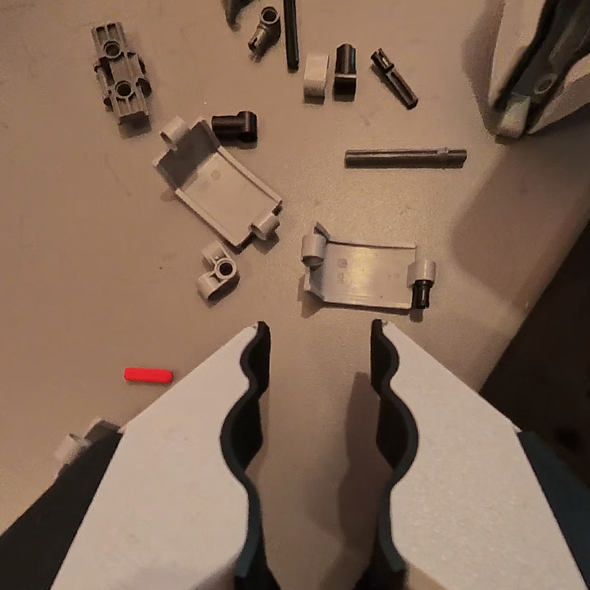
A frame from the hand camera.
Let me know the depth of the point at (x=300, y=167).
19.9 cm

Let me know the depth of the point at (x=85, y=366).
18.2 cm

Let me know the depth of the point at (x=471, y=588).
6.0 cm

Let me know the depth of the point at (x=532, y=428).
14.9 cm

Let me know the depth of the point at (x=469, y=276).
18.5 cm

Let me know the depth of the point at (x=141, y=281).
19.0 cm

